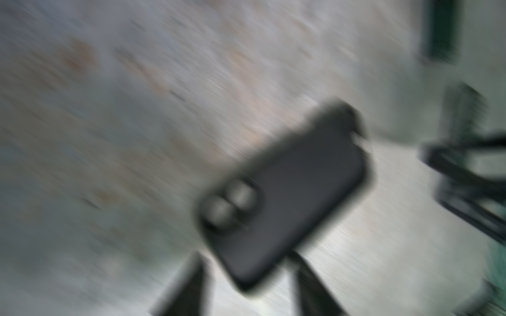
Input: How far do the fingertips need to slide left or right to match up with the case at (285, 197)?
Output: right: 2.8 cm
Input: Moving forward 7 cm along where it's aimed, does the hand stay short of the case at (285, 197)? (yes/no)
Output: no
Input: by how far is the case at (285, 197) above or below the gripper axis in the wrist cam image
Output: up: 0.6 cm
